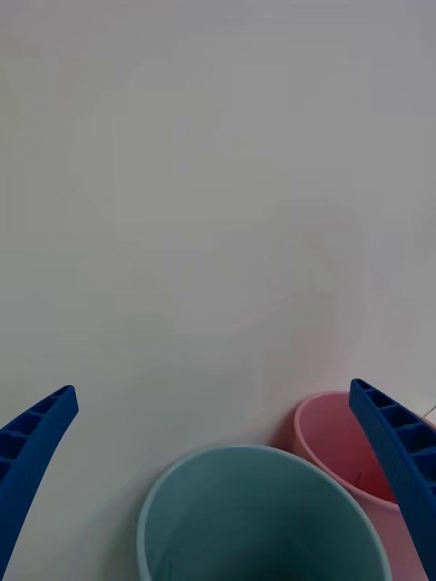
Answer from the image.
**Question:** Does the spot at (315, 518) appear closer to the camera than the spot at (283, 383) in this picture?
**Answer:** yes

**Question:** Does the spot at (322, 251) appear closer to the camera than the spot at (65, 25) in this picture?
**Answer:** no

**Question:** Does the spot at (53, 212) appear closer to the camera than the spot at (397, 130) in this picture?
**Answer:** yes

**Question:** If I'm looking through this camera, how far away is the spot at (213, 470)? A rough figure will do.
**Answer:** about 31 centimeters

